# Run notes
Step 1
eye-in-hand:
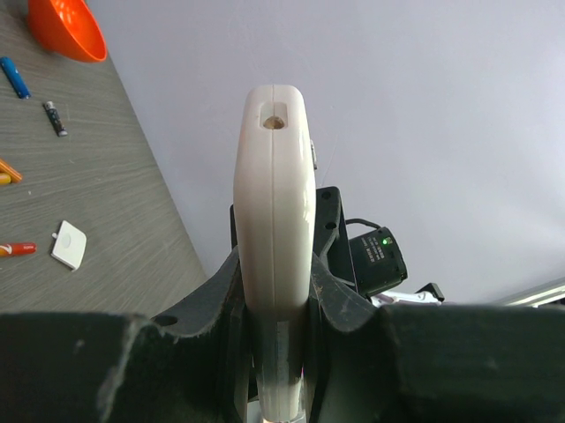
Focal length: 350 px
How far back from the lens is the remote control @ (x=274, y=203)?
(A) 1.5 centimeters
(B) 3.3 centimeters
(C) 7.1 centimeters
(C) 7.1 centimeters
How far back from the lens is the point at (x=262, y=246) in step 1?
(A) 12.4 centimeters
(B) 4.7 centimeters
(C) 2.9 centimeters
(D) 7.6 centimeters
(D) 7.6 centimeters
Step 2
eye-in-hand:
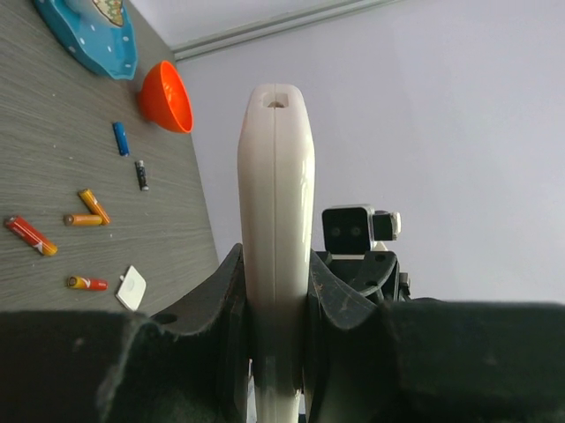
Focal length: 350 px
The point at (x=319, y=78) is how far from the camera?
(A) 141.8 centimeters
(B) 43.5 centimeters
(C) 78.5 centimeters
(C) 78.5 centimeters
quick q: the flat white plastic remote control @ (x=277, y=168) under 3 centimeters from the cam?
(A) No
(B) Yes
(A) No
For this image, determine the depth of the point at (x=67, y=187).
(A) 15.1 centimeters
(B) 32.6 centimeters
(B) 32.6 centimeters
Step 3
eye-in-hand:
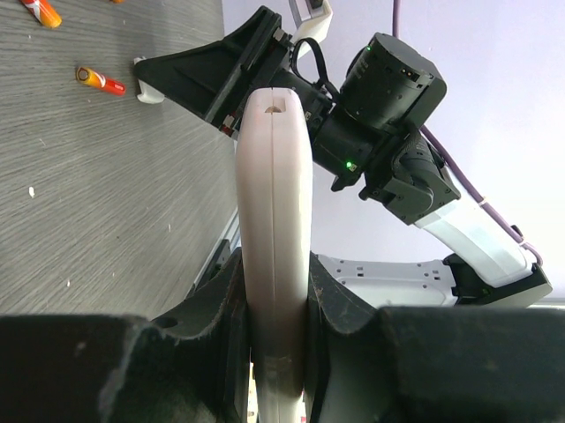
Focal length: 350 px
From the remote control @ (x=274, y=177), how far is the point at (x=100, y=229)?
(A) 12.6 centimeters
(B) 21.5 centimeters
(B) 21.5 centimeters
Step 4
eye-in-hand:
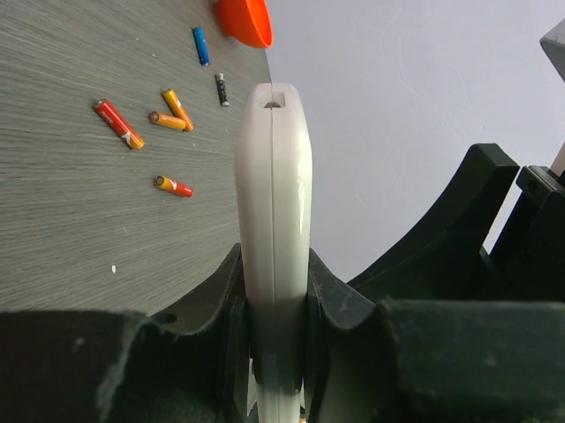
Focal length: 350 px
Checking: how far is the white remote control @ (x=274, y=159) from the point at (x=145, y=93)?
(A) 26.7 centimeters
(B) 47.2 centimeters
(A) 26.7 centimeters
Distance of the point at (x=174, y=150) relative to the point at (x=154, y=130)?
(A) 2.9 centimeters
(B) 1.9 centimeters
(A) 2.9 centimeters
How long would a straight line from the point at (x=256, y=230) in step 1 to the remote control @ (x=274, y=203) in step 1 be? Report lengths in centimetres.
0.8 centimeters
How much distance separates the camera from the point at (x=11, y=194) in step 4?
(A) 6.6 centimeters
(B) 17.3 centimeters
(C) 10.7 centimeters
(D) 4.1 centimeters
(B) 17.3 centimeters
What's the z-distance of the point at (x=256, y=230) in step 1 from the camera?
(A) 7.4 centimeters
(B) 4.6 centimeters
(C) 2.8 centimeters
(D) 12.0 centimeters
(A) 7.4 centimeters
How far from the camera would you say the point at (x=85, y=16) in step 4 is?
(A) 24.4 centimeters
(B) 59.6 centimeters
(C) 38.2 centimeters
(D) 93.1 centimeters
(A) 24.4 centimeters
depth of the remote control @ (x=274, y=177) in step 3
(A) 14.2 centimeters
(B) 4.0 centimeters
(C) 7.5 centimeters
(C) 7.5 centimeters
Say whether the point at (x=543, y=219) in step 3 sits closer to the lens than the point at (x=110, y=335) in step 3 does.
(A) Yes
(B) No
(B) No
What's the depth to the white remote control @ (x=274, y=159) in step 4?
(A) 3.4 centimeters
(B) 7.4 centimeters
(B) 7.4 centimeters
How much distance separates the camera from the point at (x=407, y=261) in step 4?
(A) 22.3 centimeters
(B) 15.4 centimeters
(B) 15.4 centimeters
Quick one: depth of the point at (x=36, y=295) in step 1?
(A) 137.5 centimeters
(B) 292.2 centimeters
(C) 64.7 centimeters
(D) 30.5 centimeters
(D) 30.5 centimeters
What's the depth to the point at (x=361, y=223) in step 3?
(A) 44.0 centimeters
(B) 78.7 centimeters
(B) 78.7 centimeters
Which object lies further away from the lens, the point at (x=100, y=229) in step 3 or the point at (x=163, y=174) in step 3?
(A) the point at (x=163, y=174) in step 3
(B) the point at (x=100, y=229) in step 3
(A) the point at (x=163, y=174) in step 3
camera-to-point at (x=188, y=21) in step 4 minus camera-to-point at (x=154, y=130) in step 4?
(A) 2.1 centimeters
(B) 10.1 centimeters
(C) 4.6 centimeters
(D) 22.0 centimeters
(B) 10.1 centimeters
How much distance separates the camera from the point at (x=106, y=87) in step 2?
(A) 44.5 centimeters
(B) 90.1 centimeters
(A) 44.5 centimeters
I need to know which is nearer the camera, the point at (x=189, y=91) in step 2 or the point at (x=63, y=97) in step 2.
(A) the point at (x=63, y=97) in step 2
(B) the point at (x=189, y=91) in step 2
(A) the point at (x=63, y=97) in step 2
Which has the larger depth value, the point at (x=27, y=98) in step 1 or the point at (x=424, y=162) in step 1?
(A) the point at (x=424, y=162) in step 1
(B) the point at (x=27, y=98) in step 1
(A) the point at (x=424, y=162) in step 1
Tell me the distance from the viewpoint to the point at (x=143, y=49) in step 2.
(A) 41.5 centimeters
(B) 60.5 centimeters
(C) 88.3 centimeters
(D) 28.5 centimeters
(B) 60.5 centimeters
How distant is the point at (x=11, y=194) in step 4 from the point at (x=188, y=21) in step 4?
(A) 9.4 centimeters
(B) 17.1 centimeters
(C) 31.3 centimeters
(C) 31.3 centimeters
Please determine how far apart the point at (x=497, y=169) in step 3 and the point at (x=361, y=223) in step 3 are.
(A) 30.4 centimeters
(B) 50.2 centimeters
(A) 30.4 centimeters
